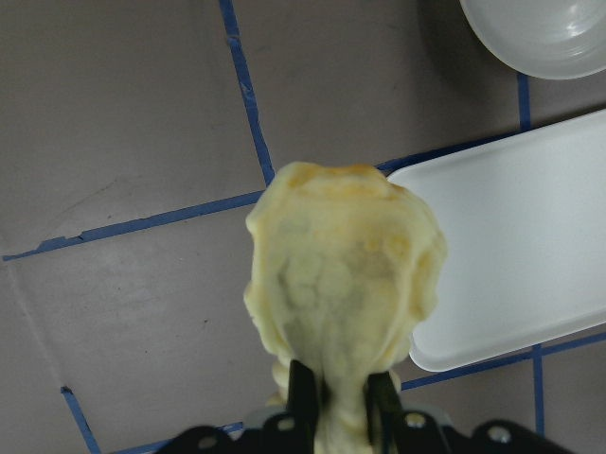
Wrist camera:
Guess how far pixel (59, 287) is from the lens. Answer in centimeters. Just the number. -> 40.2
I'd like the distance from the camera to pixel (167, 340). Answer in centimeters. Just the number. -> 42.8
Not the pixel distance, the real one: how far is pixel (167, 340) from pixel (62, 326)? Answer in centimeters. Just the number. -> 9.7
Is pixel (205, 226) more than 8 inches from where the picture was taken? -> Yes.
